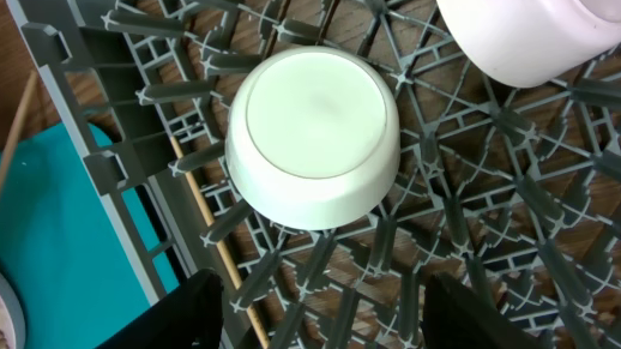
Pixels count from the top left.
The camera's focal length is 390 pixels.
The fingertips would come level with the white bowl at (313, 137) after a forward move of 12.9cm.
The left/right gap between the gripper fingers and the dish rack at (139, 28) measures 12.9cm left.
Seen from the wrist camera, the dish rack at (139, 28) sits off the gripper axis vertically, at 3.5cm up.
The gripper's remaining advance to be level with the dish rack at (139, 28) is 20.9cm.
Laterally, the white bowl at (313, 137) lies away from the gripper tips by 0.5cm left.
